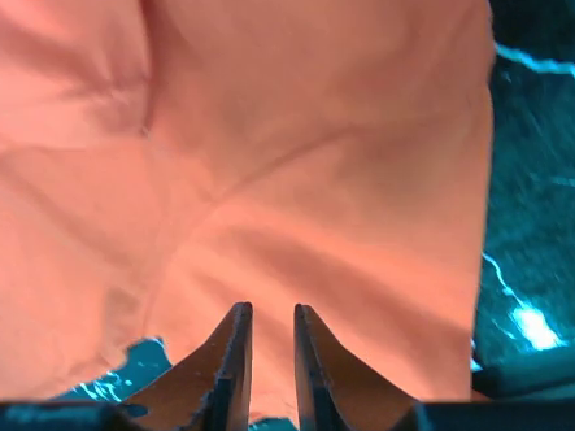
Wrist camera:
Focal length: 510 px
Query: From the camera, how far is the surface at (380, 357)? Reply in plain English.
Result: Roughly 0.212m.
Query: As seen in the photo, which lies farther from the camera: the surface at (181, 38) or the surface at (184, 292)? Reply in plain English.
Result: The surface at (184, 292) lies farther out.
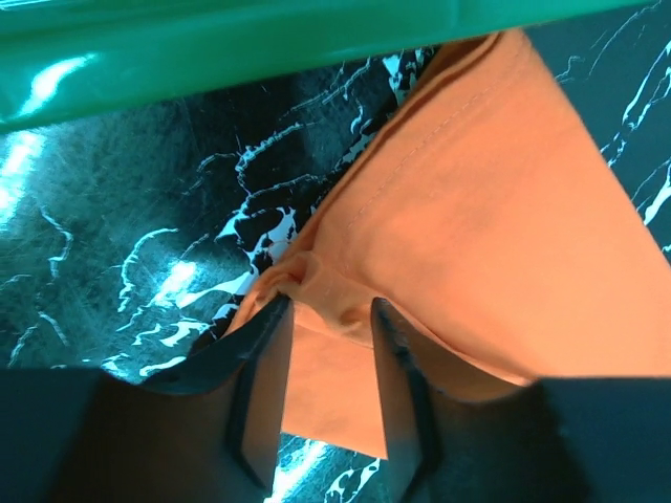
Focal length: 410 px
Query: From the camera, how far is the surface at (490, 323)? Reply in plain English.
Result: Roughly 0.213m.
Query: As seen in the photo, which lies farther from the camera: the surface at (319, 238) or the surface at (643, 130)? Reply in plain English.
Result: The surface at (643, 130) lies farther out.
